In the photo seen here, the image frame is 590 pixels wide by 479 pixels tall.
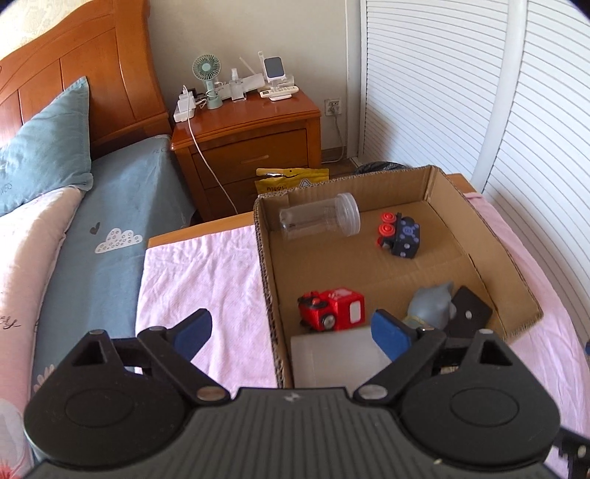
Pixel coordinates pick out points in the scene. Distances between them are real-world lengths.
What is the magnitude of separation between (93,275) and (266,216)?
1.355 ft

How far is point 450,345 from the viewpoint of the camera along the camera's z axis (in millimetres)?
80

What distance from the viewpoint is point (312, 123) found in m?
0.812

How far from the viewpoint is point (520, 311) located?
202 mm

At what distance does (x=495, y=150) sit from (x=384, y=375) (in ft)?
2.172

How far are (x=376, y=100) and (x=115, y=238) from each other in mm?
1087

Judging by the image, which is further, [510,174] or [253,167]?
[253,167]

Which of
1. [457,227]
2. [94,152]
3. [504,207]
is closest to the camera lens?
[457,227]

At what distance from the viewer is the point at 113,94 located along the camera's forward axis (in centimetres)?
69.1

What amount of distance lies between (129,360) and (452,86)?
2.812 ft

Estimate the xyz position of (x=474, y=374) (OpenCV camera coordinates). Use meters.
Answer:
(0.048, 0.033, 0.055)

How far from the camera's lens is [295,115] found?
77.1 centimetres

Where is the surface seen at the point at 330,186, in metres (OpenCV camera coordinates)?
(0.047, -0.074, 0.328)

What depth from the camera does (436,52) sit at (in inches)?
22.02

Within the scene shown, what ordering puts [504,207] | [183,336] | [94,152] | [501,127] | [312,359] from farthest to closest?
[94,152], [504,207], [501,127], [312,359], [183,336]

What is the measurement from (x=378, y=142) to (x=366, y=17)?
1.904 ft

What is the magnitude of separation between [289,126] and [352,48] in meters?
0.578

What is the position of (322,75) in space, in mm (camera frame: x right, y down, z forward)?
(139, -764, 1045)

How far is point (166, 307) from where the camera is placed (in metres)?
0.312

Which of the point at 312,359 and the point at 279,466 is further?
the point at 312,359

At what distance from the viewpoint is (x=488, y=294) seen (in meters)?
0.258

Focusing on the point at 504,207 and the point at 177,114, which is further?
the point at 177,114

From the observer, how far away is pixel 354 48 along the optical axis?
94.1 cm
